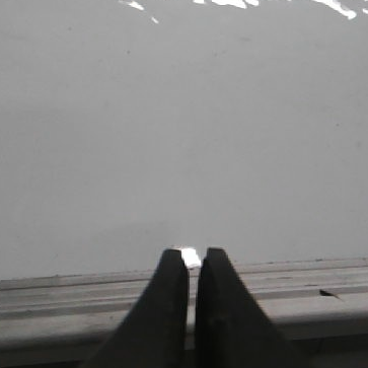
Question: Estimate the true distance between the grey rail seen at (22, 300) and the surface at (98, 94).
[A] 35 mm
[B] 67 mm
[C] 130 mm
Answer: [B]

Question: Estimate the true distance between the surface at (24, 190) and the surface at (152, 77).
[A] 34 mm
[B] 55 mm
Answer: [B]

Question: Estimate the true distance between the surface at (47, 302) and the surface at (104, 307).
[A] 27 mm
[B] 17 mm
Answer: [B]

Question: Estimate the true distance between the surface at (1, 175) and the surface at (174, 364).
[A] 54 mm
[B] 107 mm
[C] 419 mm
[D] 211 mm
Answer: [B]

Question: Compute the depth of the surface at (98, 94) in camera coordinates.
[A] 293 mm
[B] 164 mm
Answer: [B]

